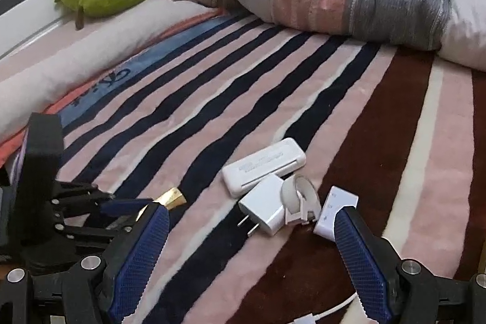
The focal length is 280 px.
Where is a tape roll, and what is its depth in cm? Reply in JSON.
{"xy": [300, 198], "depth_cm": 22.7}
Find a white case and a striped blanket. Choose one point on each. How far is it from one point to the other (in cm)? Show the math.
White case: at (283, 157), depth ≈ 28.3 cm
Striped blanket: at (439, 147), depth ≈ 26.4 cm
Gap in the image plane ≈ 18.2 cm
Depth gap = 28.3 − 26.4 = 1.9 cm
Total distance = √(gap in the image plane² + depth gap²) = √(18.2² + 1.9²) = 18.3 cm
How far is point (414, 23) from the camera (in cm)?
39.2
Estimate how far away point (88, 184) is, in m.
0.27
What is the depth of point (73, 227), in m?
0.19
